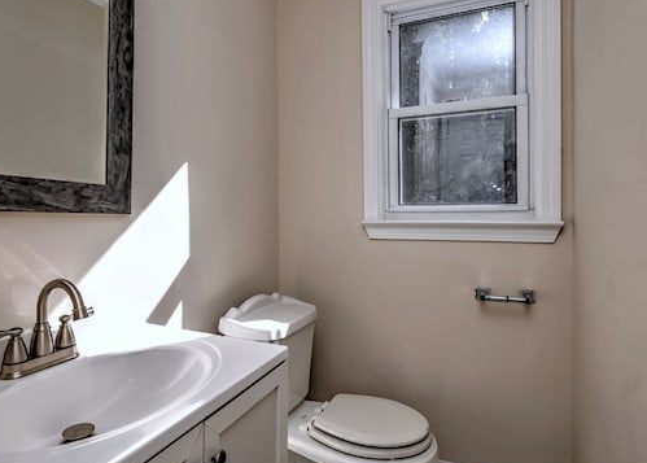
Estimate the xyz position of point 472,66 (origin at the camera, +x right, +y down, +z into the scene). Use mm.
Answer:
(639, -703, 1442)

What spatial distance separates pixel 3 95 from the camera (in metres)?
0.81

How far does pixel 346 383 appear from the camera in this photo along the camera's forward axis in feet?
5.54

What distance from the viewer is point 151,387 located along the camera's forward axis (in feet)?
2.86

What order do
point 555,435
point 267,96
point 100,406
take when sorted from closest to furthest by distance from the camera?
point 100,406 < point 555,435 < point 267,96

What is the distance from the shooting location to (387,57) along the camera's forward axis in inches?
60.5

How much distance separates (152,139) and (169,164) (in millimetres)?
92

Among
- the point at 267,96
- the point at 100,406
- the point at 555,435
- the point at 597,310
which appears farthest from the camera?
the point at 267,96

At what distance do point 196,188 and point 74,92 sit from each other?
0.46 metres

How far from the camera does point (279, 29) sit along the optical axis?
1.73 meters

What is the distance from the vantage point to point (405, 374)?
1.57m

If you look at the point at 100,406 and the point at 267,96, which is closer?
the point at 100,406

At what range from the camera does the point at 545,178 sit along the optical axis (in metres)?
1.27

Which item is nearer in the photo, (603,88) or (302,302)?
(603,88)

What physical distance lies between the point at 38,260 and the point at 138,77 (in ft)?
1.85

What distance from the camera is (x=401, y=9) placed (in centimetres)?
151

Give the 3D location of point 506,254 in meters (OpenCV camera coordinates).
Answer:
(0.72, 0.09, 1.36)

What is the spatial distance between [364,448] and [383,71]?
143 cm

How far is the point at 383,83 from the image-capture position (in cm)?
153

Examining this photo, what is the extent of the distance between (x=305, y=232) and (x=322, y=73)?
75cm

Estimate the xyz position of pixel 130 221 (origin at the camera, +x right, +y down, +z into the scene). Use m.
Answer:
(-0.54, -0.03, 1.08)

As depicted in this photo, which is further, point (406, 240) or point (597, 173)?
point (406, 240)

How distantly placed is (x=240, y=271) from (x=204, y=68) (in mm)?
791
